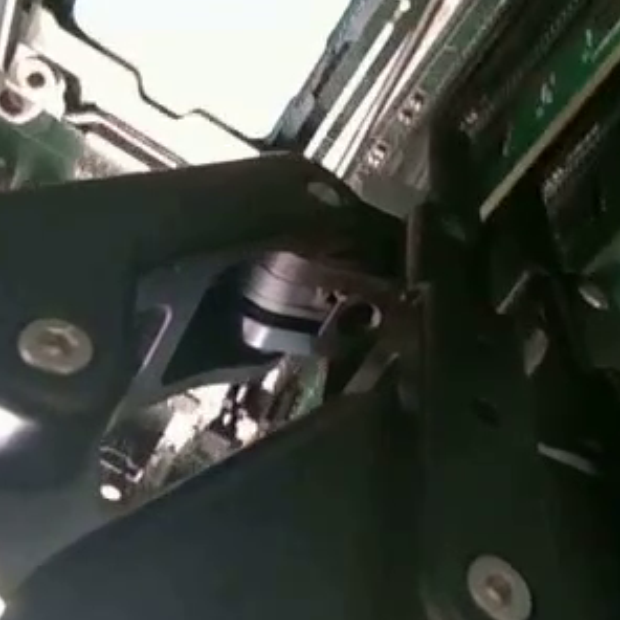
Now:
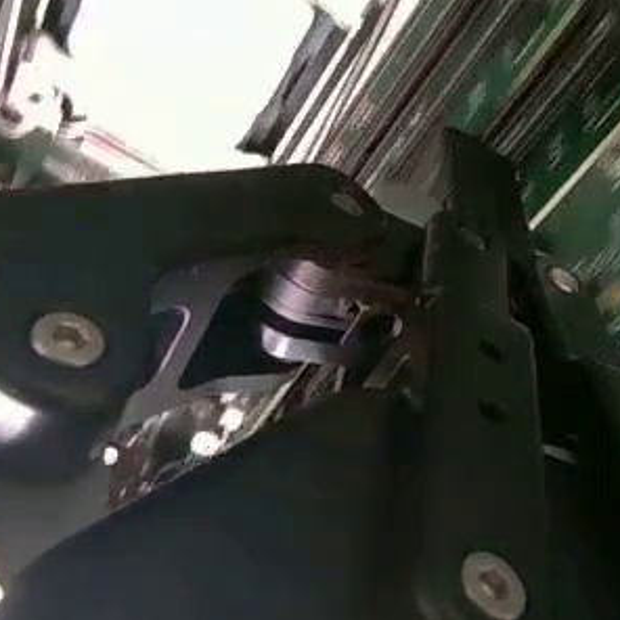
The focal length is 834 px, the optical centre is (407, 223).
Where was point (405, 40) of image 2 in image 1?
[464, 21]
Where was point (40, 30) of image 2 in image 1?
[43, 3]
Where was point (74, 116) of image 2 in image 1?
[81, 103]
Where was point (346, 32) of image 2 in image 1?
[393, 10]
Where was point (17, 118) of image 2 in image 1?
[19, 103]
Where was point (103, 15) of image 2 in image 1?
out of view
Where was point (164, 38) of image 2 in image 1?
[181, 12]
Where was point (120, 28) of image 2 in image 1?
out of view
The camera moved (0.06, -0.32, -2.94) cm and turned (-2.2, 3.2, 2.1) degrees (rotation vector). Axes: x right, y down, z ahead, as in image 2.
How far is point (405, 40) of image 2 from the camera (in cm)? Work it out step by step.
Same point in image 1: (464, 21)
Lens distortion: small
Without the rotation = (464, 21) rotated by (2.2, -3.2, -2.1) degrees = (410, -14)
Disparity in y = -14 - 40 = -54 px
Pixels from centre = -14 - 223 = -237 px
Depth = (focal length * move down - pixels from centre * move ahead) / disparity = (834 * (-0.32) - (-237) * (-2.94)) / (-54) = (-266.88 - 696.78) / (-54) = -963.66 / (-54) = 17.8 cm
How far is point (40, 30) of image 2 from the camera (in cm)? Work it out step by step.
Same point in image 1: (43, 3)
Lens distortion: small
Without the rotation = (43, 3) rotated by (2.2, -3.2, -2.1) degrees = (-27, -23)
Disparity in x = -27 - 40 = -67 px
Pixels from centre = -27 - 407 = -434 px
Depth = (focal length * move right - pixels from centre * move ahead) / disparity = (834 * 0.06 - (-434) * (-2.94)) / (-67) = (50.04 - 1275.96) / (-67) = -1225.92 / (-67) = 18.3 cm
